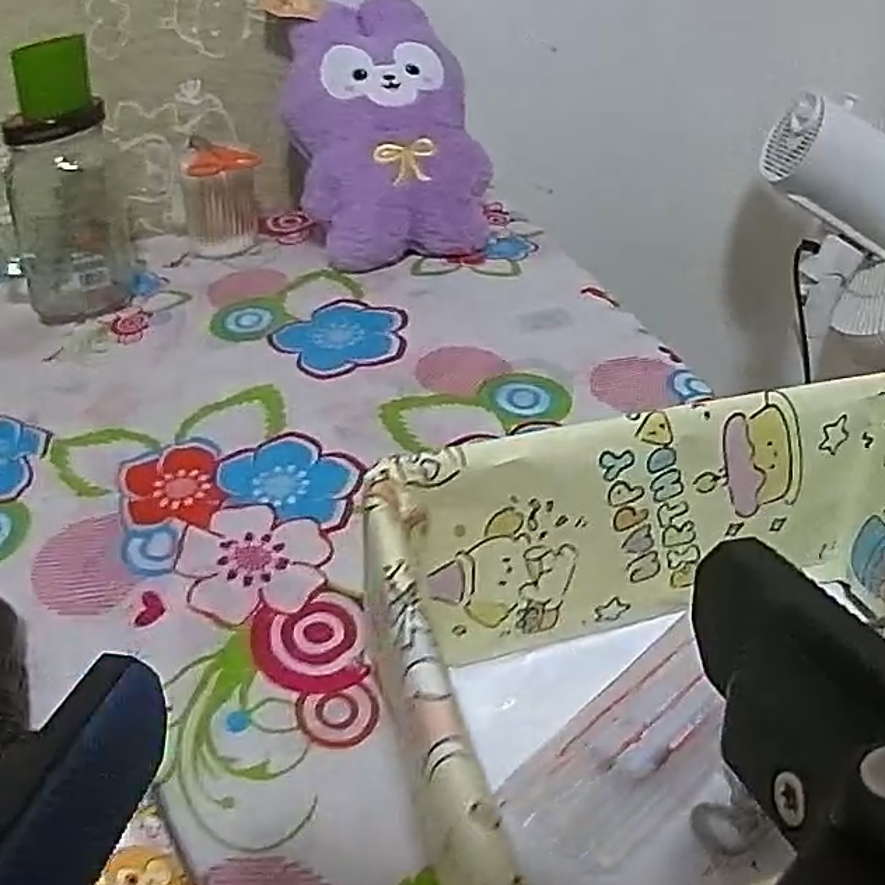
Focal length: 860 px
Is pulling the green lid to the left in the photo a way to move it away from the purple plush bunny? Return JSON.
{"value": "yes"}

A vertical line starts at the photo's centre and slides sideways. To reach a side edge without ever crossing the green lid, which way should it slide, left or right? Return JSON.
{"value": "right"}

